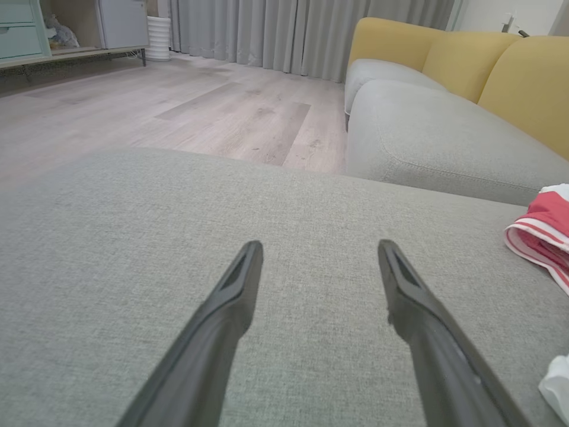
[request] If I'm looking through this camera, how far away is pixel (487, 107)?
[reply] Pixel (487, 107) sits about 4.1 feet away.
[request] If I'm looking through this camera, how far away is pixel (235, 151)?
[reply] Pixel (235, 151) sits about 4.3 feet away.
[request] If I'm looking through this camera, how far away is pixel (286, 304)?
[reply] Pixel (286, 304) sits about 0.6 feet away.
